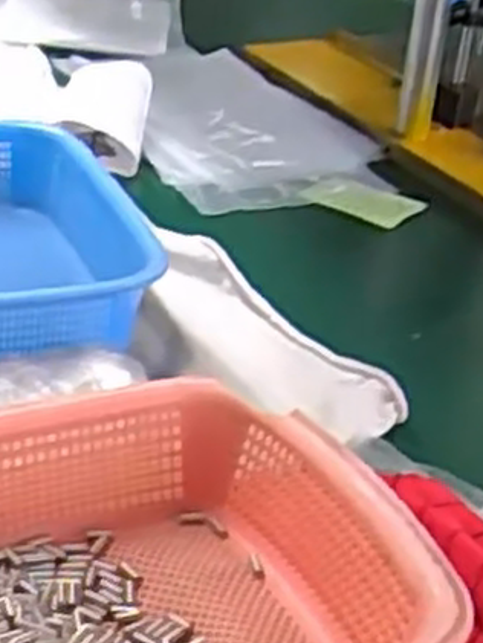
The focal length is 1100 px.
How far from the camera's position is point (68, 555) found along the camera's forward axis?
530mm

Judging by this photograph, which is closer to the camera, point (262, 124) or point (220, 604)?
point (220, 604)

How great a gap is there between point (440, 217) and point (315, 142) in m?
0.171

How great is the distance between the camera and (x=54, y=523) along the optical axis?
546mm

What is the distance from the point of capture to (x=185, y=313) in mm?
797

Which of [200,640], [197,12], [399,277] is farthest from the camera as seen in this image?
[197,12]

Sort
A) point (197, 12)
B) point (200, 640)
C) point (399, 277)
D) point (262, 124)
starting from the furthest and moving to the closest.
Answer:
1. point (197, 12)
2. point (262, 124)
3. point (399, 277)
4. point (200, 640)

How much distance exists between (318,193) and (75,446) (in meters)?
0.499

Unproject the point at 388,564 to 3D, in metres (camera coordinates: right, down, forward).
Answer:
(0.062, 0.103, 0.464)

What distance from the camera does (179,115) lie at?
3.668 feet

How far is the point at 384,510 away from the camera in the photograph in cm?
47.9

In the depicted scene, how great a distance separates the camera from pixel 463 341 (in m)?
0.792

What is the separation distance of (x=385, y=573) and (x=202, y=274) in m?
0.386

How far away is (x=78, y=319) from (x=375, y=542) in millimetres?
260

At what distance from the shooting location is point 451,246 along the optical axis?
38.19 inches

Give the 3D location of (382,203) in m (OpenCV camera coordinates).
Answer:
(0.119, -0.099, 0.964)

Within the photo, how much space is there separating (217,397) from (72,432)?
7.6cm

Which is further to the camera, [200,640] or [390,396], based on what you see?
[390,396]

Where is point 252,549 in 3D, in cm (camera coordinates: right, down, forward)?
(0.6, 11.5, 54.8)

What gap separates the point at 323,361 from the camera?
729 millimetres

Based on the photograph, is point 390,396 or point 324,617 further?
point 390,396

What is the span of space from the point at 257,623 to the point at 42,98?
81.6 cm

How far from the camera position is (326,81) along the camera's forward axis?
1.266 m
